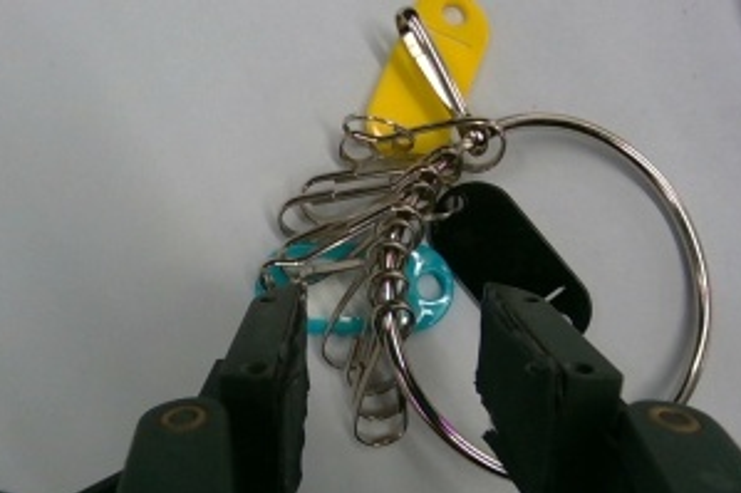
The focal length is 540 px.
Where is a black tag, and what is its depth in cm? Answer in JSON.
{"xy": [489, 241], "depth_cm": 13.0}
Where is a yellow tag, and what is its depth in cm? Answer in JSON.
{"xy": [405, 102], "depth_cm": 13.2}
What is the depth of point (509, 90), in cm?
13.9
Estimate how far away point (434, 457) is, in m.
0.133
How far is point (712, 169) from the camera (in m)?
0.141
